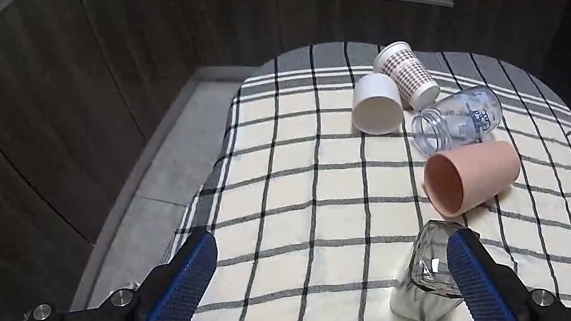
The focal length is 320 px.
* **the patterned paper cup at 397,61 depth estimate:** 18.2 inches.
* **the white cup at 377,104 aperture needed:** 2.5 inches.
* **farther of the pink cup at 464,177 and the white cup at 377,104:** The white cup.
